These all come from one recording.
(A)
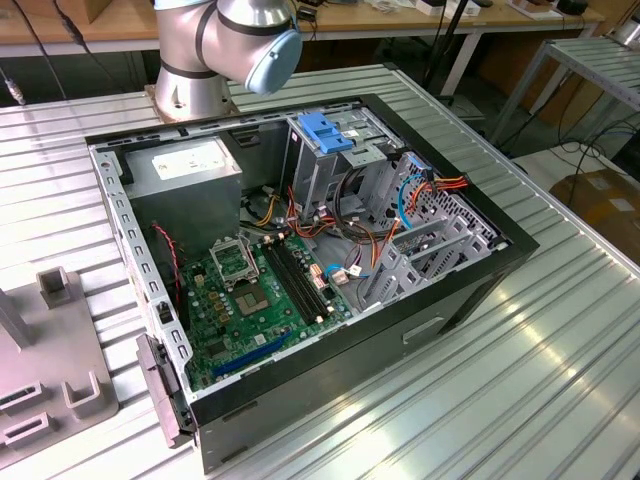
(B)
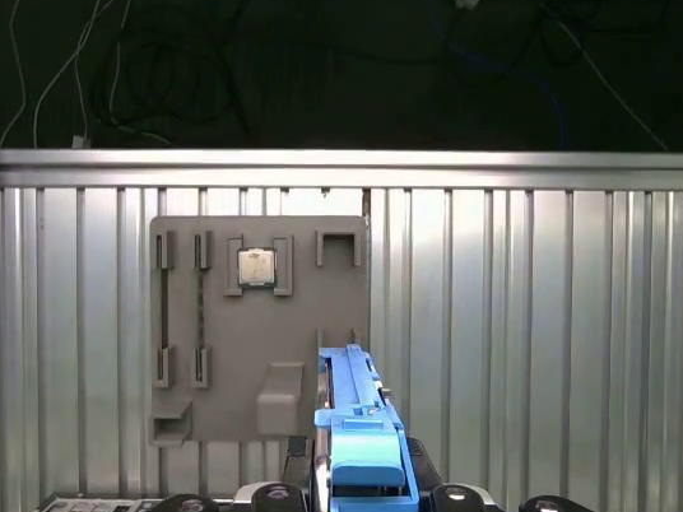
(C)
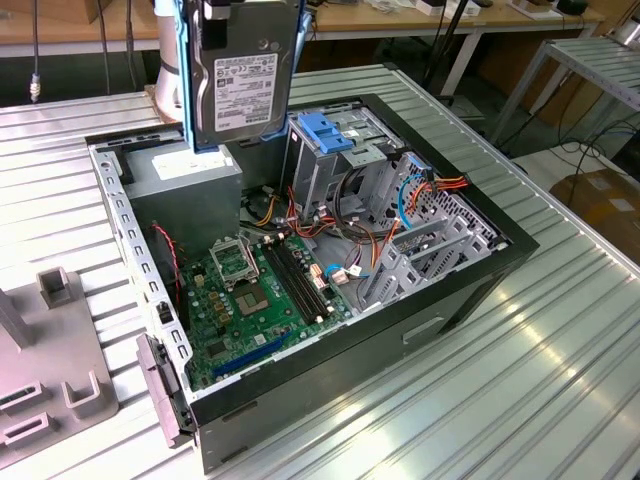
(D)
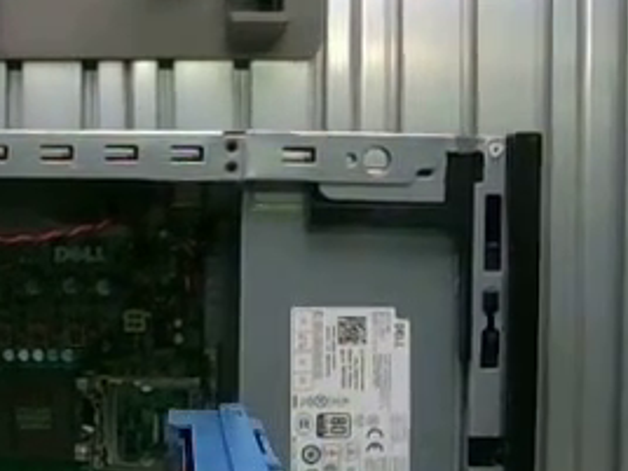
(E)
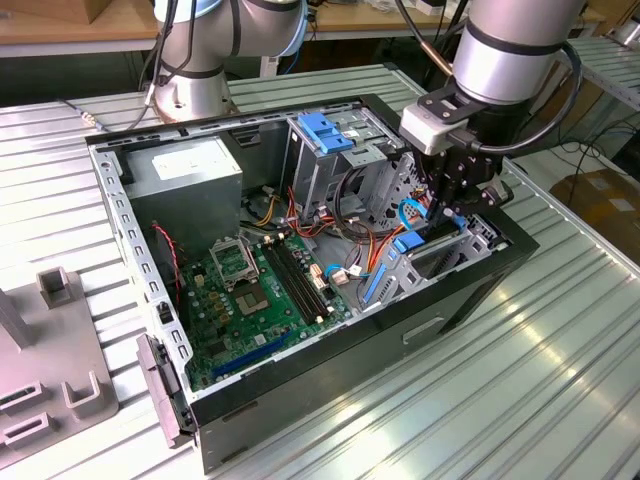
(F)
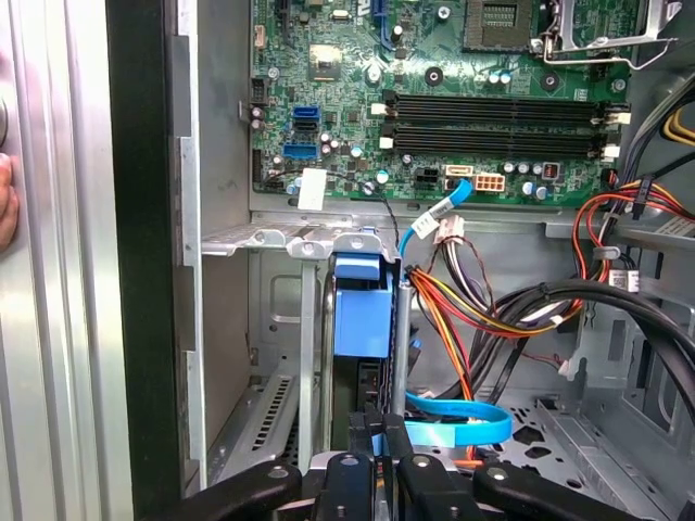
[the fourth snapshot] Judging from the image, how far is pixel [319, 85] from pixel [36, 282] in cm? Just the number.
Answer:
17.8
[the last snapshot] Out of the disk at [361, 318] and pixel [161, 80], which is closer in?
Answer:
pixel [161, 80]
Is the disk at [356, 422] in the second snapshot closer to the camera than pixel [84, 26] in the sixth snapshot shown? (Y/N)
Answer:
Y.
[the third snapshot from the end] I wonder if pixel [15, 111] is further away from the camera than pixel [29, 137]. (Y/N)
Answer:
Y.
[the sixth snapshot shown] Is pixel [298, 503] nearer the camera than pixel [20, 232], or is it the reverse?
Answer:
pixel [298, 503]
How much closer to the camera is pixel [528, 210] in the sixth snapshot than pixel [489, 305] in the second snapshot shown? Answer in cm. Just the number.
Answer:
19.8
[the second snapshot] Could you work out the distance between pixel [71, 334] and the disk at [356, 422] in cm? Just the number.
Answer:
43.5
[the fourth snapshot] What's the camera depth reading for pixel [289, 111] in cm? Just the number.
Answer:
48.7
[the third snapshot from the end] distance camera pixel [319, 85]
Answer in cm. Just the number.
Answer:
49.0
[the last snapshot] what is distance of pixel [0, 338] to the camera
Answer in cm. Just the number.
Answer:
34.2
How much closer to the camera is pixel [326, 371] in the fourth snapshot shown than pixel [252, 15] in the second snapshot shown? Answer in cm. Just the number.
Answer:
96.1
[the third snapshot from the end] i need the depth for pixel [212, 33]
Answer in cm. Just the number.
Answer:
47.6
